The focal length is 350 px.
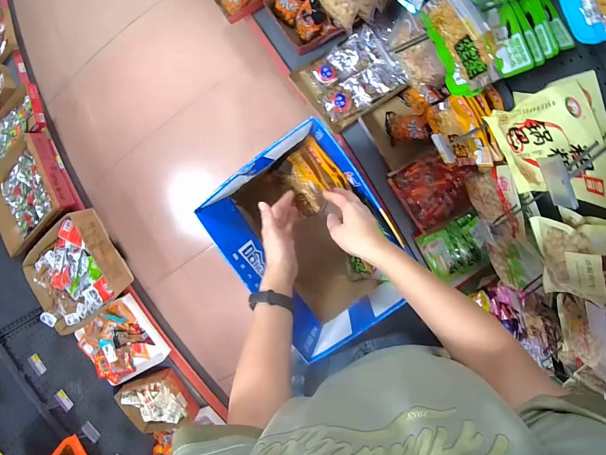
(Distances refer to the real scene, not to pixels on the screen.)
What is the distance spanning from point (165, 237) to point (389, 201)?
877mm

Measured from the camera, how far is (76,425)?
88.8 cm

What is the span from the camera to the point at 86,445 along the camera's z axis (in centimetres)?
88.2

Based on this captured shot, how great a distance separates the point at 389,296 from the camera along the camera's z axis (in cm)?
55.3

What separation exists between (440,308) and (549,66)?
0.453 metres

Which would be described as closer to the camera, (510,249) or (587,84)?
(587,84)

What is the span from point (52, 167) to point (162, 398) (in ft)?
3.104

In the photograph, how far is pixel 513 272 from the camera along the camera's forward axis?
76.8 cm

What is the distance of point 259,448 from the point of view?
25.5 centimetres

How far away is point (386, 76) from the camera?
0.918m

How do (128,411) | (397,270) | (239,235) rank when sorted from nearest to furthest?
1. (397,270)
2. (239,235)
3. (128,411)

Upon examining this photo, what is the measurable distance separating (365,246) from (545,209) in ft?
1.599

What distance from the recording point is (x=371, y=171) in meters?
1.024

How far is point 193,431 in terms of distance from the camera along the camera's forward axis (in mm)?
302

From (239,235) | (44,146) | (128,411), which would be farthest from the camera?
(128,411)

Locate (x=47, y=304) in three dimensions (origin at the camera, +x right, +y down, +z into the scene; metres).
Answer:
(-0.995, 0.293, 1.074)

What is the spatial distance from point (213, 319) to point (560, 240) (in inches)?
47.56

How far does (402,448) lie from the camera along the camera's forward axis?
0.228 metres

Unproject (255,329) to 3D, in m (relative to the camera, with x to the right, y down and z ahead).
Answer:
(-0.059, 0.125, 0.416)

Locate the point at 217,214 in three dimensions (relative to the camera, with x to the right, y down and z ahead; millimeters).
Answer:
(-135, -20, 544)

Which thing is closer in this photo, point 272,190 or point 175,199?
point 272,190

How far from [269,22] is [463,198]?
799 millimetres

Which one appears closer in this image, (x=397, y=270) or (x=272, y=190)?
(x=397, y=270)
